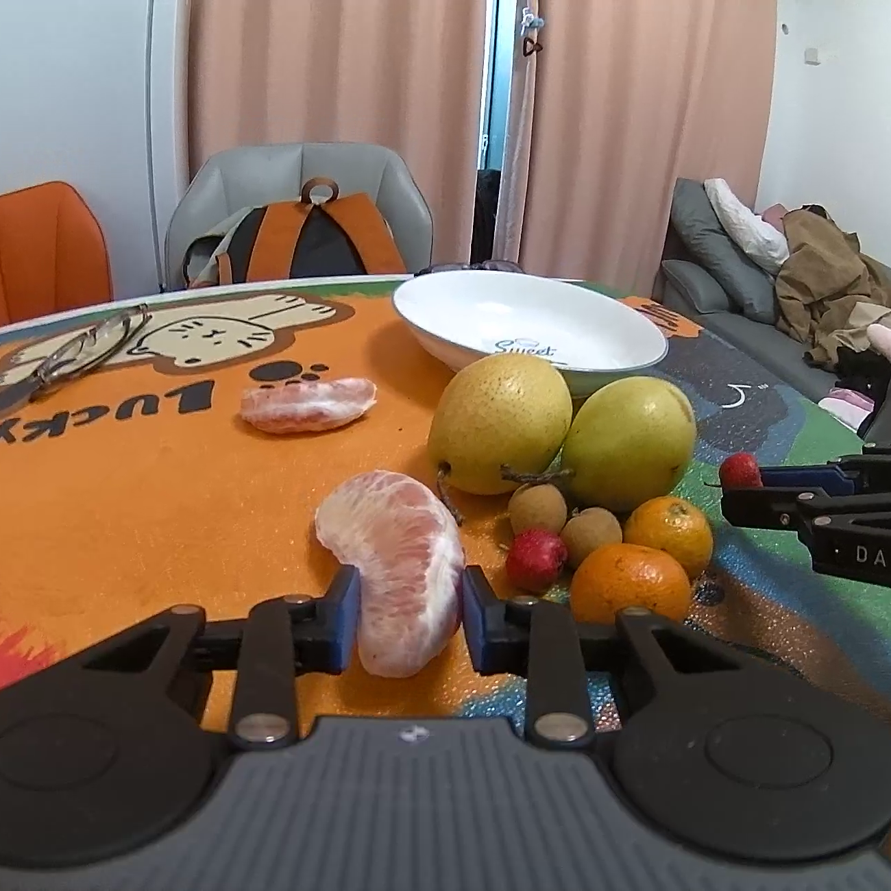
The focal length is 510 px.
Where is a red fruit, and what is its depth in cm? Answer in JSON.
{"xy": [538, 552], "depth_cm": 18.1}
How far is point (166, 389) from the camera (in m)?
0.308
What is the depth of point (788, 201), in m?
1.749
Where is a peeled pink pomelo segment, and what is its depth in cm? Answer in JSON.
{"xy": [382, 521], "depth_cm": 17.1}
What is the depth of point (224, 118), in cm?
115.1
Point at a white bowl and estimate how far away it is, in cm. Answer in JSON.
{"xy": [465, 316], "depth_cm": 39.8}
